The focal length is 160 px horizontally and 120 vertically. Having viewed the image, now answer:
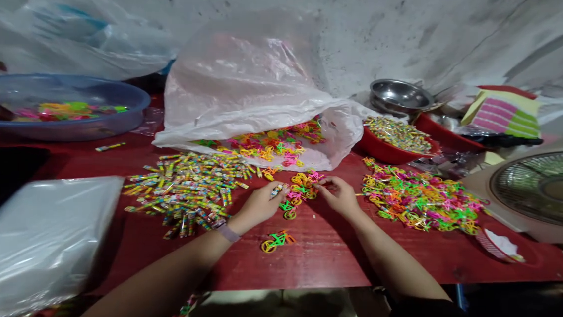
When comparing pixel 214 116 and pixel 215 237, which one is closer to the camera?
pixel 215 237

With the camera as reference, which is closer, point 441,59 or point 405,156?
point 405,156

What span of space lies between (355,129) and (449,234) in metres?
0.517

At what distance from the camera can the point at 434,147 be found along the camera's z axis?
0.644 metres

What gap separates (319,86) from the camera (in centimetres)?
102.9

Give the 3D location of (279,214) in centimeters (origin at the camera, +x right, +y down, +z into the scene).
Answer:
(-0.5, 18.9, 38.5)

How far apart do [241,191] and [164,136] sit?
270 mm

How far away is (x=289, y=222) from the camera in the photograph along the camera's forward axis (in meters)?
0.379

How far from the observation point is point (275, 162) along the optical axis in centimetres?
55.7

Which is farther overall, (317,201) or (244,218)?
(317,201)

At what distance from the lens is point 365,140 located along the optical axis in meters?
0.681

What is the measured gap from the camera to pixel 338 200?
344mm

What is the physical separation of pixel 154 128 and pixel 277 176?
18.76 inches

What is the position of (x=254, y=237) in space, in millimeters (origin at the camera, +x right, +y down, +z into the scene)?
(-60, 237, 342)

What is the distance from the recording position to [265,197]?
311mm

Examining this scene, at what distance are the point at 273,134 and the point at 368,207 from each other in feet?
1.587

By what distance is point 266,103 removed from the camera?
47.6 cm

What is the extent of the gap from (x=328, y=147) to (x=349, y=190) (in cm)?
35.9

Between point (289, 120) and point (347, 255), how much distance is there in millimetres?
445

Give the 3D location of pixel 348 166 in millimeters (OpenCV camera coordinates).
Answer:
(269, 41, 599)

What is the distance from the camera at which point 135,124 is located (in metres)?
0.579

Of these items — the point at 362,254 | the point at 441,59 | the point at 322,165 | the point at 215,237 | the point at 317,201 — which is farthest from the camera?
the point at 441,59

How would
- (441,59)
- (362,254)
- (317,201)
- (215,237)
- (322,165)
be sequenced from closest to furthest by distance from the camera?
(215,237)
(362,254)
(317,201)
(322,165)
(441,59)
